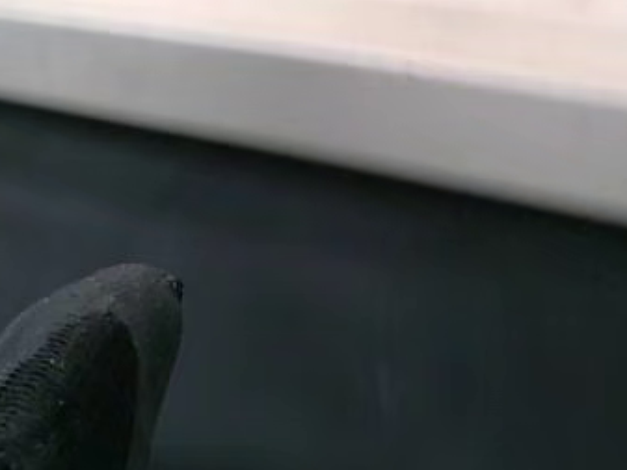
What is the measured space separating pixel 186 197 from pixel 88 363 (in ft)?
0.428

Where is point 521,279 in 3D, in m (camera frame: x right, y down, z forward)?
(0.046, 0.010, 0.167)

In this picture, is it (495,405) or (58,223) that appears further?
(58,223)

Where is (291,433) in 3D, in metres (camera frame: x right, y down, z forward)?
(-0.004, 0.038, 0.145)

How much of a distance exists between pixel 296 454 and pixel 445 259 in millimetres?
59

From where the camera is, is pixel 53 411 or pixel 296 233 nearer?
pixel 53 411

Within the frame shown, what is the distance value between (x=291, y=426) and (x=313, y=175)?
7.9 cm

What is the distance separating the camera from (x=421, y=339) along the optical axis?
0.523 feet

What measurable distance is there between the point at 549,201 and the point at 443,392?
0.054 metres

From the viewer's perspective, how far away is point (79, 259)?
7.55 inches

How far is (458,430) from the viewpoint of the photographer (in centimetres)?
14.2

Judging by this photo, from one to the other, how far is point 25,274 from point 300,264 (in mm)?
70

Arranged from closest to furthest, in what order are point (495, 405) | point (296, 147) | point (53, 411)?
point (53, 411)
point (495, 405)
point (296, 147)

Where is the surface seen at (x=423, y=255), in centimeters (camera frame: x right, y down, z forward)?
(2.6, 0.5, 17.7)

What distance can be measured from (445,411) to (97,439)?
0.283ft

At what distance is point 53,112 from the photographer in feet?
0.808

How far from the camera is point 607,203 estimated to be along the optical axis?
16.4cm

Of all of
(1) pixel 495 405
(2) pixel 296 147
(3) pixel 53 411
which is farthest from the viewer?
(2) pixel 296 147

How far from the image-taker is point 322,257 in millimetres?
180

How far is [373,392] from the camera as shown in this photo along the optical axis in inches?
5.95

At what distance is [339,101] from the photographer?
0.182 m

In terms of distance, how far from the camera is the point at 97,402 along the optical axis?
0.248 ft

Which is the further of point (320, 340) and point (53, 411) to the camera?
point (320, 340)
